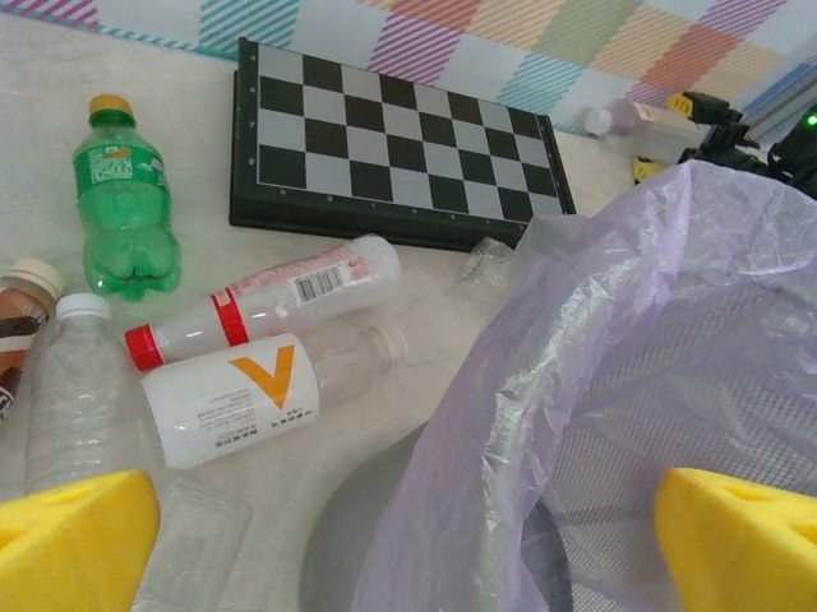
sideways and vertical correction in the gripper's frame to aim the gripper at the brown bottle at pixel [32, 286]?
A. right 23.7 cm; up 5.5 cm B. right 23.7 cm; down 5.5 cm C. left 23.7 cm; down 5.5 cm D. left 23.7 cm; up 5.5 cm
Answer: C
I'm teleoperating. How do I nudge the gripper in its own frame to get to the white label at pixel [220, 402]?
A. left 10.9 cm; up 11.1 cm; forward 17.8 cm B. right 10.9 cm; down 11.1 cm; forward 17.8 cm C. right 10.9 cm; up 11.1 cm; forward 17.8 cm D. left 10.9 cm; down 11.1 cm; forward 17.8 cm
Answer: D
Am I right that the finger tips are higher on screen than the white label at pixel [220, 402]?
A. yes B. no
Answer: B
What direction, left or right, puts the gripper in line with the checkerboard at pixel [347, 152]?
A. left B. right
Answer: A
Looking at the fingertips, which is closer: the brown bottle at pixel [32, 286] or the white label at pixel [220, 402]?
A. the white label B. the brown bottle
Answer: A
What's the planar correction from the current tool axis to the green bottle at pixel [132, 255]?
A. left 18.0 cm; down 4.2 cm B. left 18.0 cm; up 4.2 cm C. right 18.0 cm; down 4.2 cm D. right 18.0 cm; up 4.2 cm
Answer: A
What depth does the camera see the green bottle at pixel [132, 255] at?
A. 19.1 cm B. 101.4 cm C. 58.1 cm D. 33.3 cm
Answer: D
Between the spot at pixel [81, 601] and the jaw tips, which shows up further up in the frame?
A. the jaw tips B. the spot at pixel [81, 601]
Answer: A
